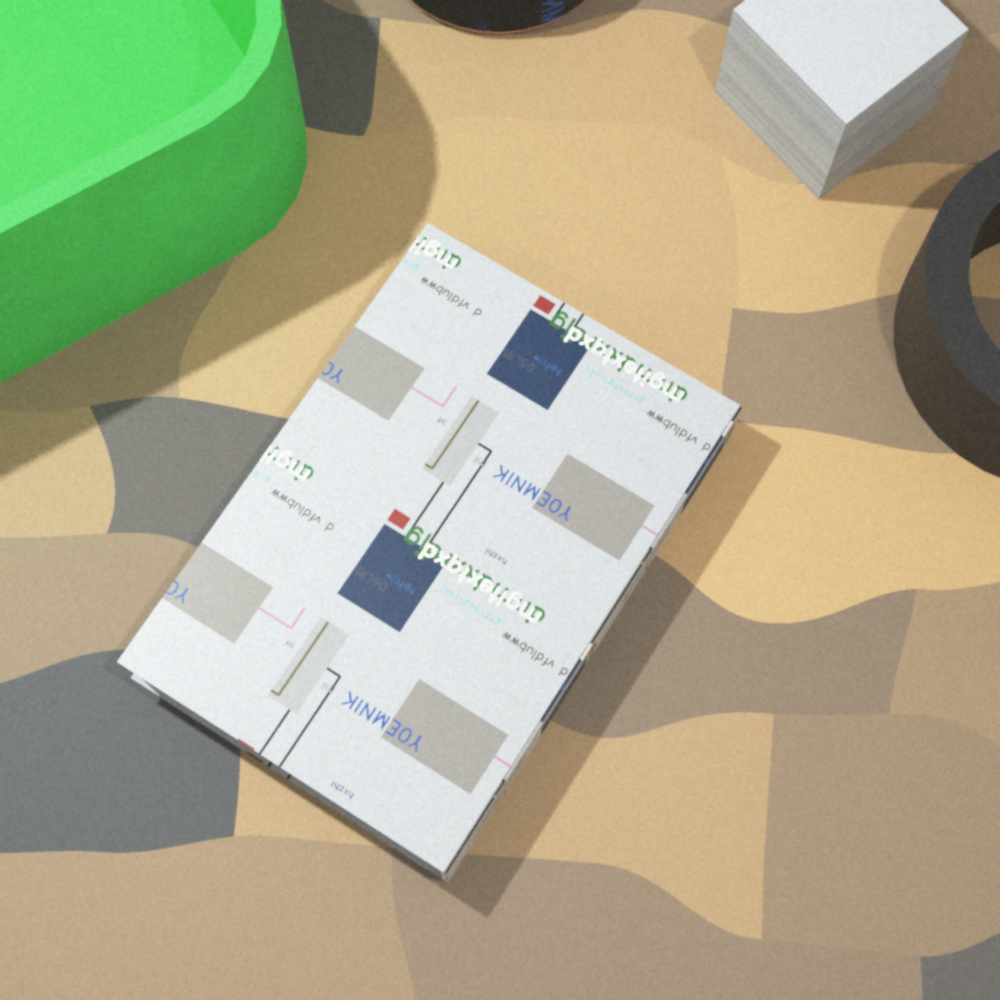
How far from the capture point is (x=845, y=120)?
1.956 ft

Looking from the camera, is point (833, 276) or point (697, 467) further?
point (833, 276)

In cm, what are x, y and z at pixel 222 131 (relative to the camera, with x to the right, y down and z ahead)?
(-8.2, -10.9, 56.6)

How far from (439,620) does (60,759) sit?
12.5 cm

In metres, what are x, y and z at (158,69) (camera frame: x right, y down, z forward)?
(-0.117, -0.147, 0.656)

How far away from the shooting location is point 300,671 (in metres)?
0.57

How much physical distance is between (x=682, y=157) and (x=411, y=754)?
0.746ft

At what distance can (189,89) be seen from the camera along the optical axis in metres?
0.65

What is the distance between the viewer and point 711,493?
615mm

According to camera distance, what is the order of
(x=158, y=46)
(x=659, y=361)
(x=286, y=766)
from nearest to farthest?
(x=286, y=766), (x=659, y=361), (x=158, y=46)

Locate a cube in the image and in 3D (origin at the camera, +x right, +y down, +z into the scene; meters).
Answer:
[835,77], at (0.105, -0.133, 0.601)

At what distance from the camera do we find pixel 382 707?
22.43 inches

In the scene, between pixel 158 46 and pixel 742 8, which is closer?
pixel 742 8

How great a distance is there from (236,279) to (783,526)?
0.20 m

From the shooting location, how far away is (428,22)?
2.184ft

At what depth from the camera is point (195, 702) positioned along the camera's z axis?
57.0cm

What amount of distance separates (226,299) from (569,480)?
13.4cm

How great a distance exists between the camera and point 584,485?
591 mm
